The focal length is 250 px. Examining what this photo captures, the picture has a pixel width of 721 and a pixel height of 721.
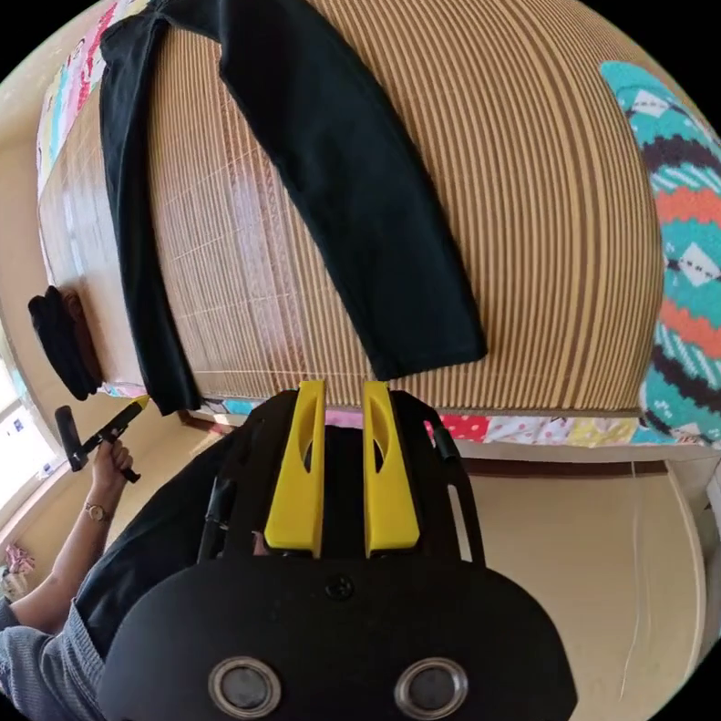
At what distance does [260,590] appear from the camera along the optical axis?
36 mm

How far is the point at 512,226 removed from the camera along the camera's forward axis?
0.190 meters

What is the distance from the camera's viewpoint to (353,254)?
0.234m

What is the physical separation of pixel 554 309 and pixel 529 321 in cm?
2.9

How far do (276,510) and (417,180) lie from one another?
0.245 meters

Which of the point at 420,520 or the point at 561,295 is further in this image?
the point at 561,295

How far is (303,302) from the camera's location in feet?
0.906

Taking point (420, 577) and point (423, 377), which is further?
point (423, 377)

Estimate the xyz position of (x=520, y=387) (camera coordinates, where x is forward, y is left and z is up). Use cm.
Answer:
(24.5, -17.3, -2.5)

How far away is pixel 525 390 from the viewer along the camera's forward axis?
0.245 meters

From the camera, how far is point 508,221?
0.189m

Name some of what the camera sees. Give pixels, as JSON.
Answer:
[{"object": "black pants", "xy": [339, 171]}]

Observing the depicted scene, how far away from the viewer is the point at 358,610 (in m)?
0.035

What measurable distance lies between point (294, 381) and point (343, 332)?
10.3 centimetres

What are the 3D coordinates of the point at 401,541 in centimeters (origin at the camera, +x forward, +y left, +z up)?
(5.4, -1.1, -4.6)

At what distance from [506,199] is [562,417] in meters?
0.237

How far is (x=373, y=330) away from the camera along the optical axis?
0.261 metres

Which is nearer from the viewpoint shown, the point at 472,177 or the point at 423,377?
the point at 472,177
